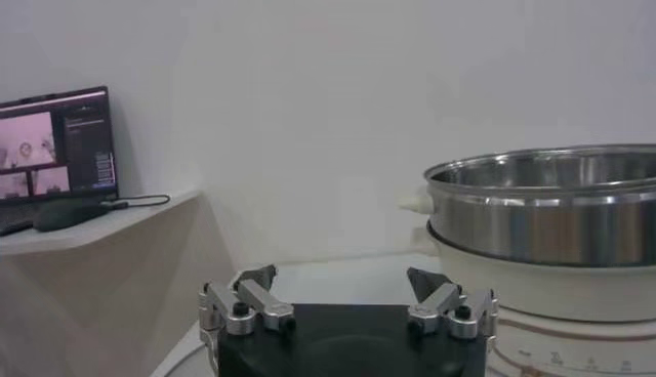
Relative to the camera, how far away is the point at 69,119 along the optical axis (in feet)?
2.560

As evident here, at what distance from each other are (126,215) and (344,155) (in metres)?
0.438

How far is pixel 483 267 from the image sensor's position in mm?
365

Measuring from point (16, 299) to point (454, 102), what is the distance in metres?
1.242

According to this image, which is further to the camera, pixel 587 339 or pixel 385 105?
pixel 385 105

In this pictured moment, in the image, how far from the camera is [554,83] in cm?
66.0

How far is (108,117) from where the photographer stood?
769 mm

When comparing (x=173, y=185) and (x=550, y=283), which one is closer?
(x=550, y=283)

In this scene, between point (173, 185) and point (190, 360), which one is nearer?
point (190, 360)

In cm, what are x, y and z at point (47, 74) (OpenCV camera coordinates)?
(-69.5, -28.5, 82.3)

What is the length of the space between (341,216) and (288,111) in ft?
0.871

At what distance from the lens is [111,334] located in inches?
35.63

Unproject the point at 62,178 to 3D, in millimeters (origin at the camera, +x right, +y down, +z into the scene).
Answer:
(-633, -26, 789)

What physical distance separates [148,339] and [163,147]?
20.36 inches

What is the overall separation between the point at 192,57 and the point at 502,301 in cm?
77.0

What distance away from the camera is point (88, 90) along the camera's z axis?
2.525 ft

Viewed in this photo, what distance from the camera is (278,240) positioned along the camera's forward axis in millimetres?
801

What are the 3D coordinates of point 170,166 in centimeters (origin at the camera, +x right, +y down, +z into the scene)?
(-38.4, -5.7, 81.3)

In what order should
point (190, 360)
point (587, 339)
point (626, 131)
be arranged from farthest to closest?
point (626, 131) → point (190, 360) → point (587, 339)

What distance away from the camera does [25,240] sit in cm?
48.6

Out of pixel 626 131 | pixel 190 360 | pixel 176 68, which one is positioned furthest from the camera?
pixel 176 68

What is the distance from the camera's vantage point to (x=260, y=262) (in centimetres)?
81.6

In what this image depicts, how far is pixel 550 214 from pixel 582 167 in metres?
0.254
